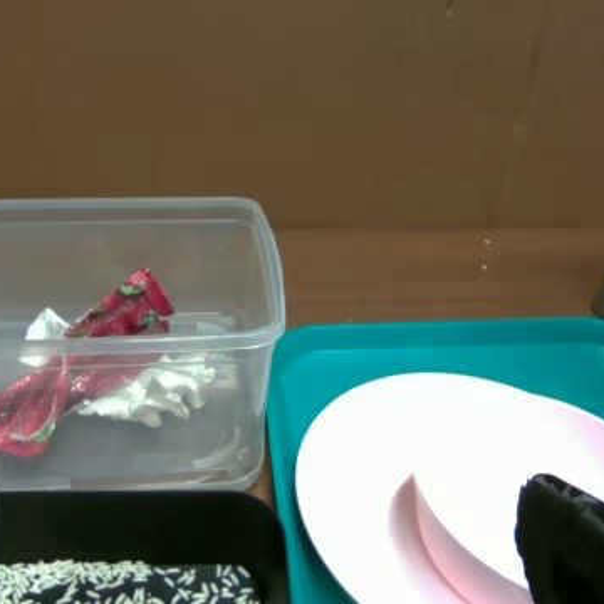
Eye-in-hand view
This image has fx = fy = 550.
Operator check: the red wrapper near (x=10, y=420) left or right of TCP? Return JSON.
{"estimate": "left"}

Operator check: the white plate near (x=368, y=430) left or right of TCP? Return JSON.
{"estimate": "right"}

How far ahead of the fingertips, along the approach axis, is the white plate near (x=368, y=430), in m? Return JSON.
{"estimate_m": 0.181}

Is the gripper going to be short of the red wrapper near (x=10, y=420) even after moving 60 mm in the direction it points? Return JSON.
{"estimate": true}

